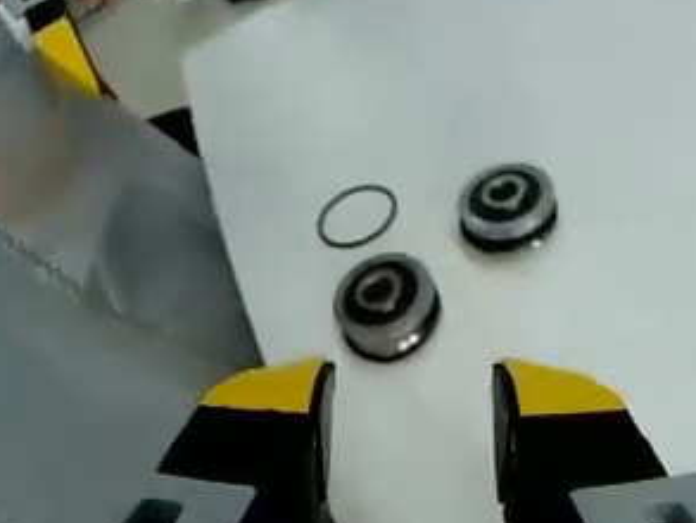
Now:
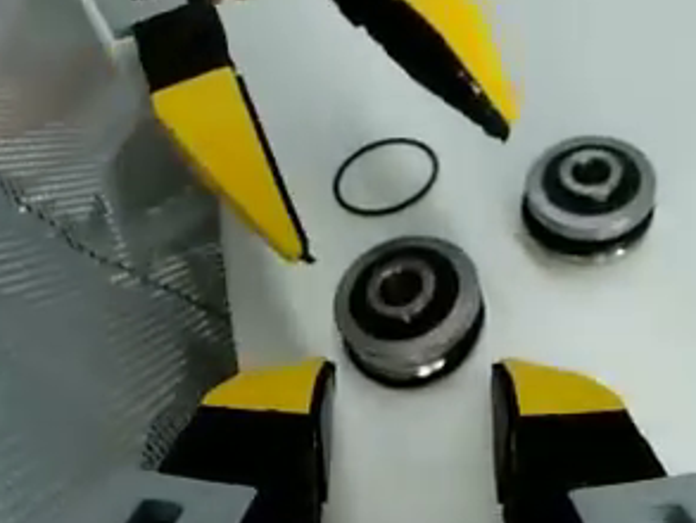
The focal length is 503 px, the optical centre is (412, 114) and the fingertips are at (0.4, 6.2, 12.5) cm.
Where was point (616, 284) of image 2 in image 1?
[534, 268]
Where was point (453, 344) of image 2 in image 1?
[421, 322]
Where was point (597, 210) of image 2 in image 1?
[511, 216]
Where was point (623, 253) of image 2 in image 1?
[539, 245]
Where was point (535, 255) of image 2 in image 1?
[472, 256]
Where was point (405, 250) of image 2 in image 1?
[378, 265]
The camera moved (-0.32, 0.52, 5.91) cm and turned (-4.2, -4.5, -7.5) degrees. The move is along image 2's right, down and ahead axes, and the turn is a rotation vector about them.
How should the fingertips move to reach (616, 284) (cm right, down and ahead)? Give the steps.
Match in image 1: (534, 268)
Lens distortion: too large to triangulate
Depth ≈ 13.5 cm
Right of the camera ≈ 6.0 cm
Down from the camera ≈ 5.0 cm
From the fingertips = (right, down, depth) - fingertips = (6.0, 5.0, 13.5) - (0.4, 6.2, 12.5) = (5.6, -1.2, 1.0) cm
Between the fingers? no
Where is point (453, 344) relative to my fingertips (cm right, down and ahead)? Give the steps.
Match in image 1: (421, 322)
Lens distortion: noticeable, but triangulation still works here
Corrected for the turn = (421, 322) rotated by (4.2, 4.5, 7.5) degrees = (436, 282)
Disparity in y = 282 - 344 = -62 px
Pixels from centre = 282 - 114 = 168 px
Depth = (focal length * move down - pixels from centre * move ahead) / disparity = (503 * 0.52 - 168 * 5.91) / (-62) = (261.56 - 992.88) / (-62) = -731.32 / (-62) = 11.8 cm
Right of the camera ≈ 1.0 cm
Down from the camera ≈ 5.8 cm
From the fingertips = (right, down, depth) - fingertips = (1.0, 5.8, 11.8) - (0.4, 6.2, 12.5) = (0.6, -0.4, -0.7) cm
Between the fingers? yes
